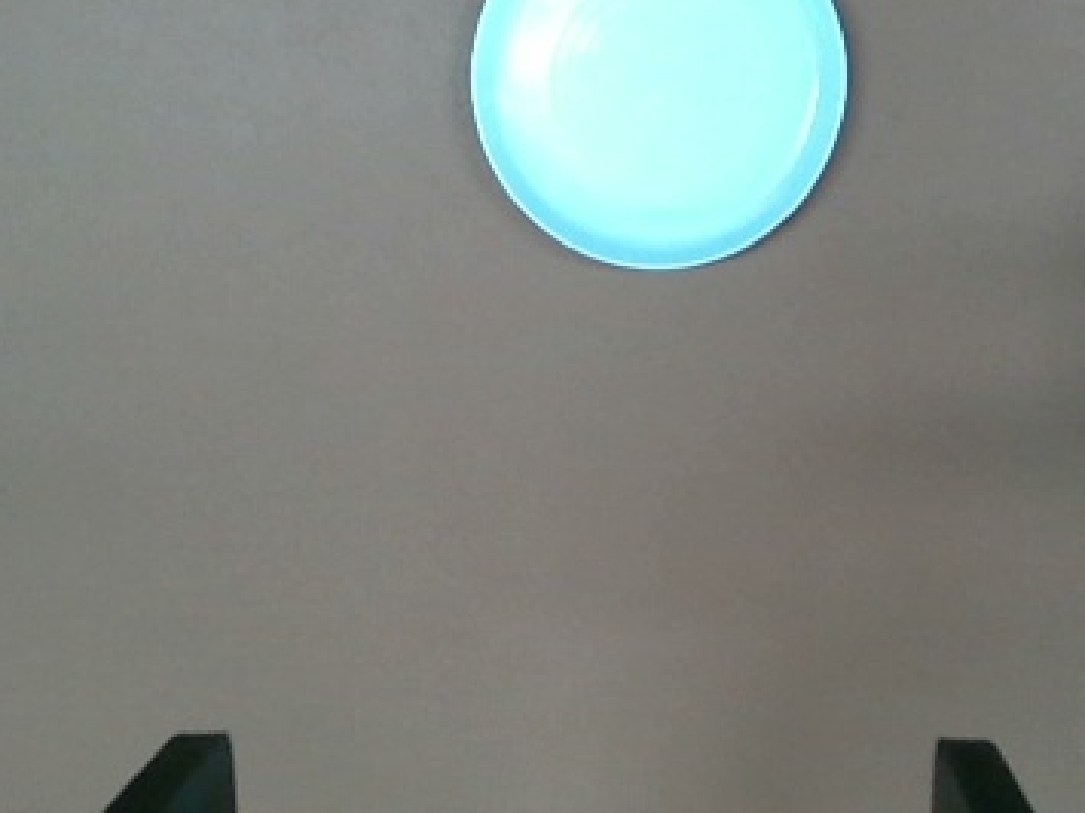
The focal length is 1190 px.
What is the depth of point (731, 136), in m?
0.596
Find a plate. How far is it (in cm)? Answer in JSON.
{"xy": [658, 53], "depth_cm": 58.8}
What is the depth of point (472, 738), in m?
0.677
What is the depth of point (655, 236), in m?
0.606
